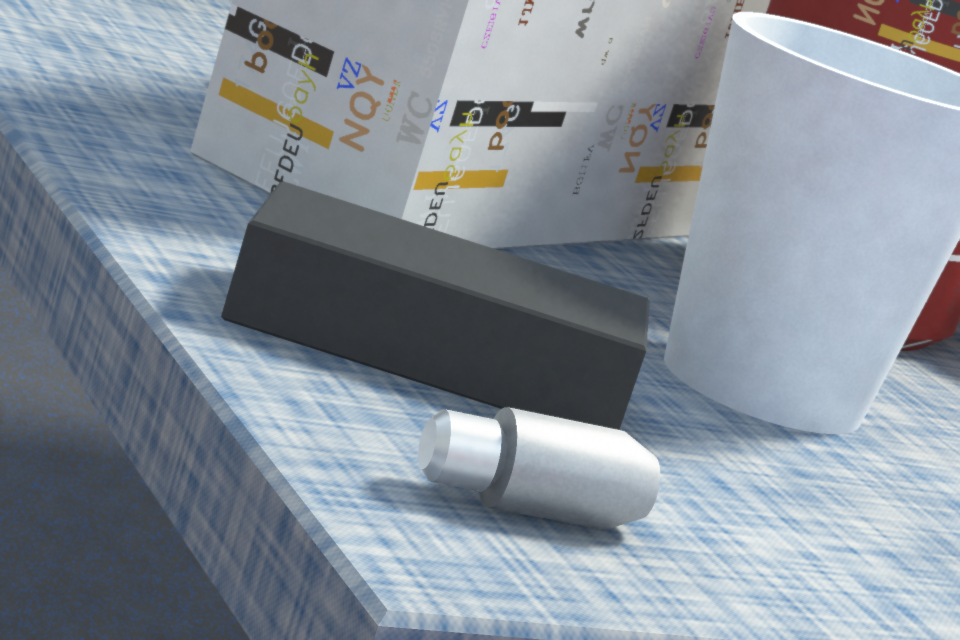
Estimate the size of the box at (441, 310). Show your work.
True size: about 8.7 cm
Edge pixels: (241, 246), (638, 373)
Size in pixels = sqrt((638 - 241)^2 + (373 - 246)^2) = 417 px
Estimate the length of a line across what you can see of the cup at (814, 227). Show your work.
True size: about 6.0 cm
Edge pixels: (695, 204), (950, 255)
Size in pixels = sqrt((950 - 695)^2 + (255 - 204)^2) = 260 px
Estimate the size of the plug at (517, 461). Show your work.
True size: about 4.6 cm
Edge pixels: (420, 442), (658, 489)
Size in pixels = sqrt((658 - 420)^2 + (489 - 442)^2) = 243 px
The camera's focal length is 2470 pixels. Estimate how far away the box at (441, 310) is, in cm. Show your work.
Depth = focal length * true size / size in pixels = 2470 * 8.7 / 417 = 51.5 cm
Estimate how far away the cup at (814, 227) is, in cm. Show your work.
Depth = focal length * true size / size in pixels = 2470 * 6.0 / 260 = 57.0 cm
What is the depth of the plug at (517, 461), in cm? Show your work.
Depth = focal length * true size / size in pixels = 2470 * 4.6 / 243 = 46.8 cm
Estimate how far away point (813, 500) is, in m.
0.524
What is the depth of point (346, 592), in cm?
41.2
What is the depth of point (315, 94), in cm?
61.2
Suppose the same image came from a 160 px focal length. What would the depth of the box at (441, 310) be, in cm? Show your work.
Depth = focal length * true size / size in pixels = 160 * 8.7 / 417 = 3.3 cm
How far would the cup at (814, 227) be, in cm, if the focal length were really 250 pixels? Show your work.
Depth = focal length * true size / size in pixels = 250 * 6.0 / 260 = 5.8 cm
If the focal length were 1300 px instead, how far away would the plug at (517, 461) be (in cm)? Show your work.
Depth = focal length * true size / size in pixels = 1300 * 4.6 / 243 = 24.6 cm
